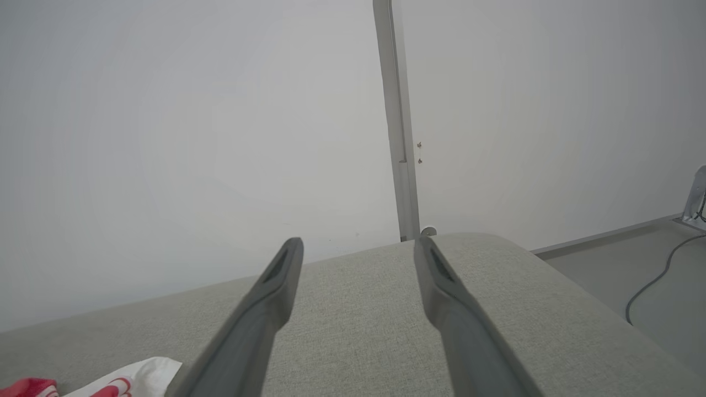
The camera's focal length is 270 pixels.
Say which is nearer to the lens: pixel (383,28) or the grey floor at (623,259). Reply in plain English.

Pixel (383,28) is closest.

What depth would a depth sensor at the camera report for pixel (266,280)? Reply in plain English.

I'd estimate 8.6 cm.

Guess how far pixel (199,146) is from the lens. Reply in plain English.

50.4 cm.

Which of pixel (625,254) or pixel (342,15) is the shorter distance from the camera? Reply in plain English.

Pixel (342,15) sits closer.

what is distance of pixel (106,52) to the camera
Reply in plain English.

43.3 cm.

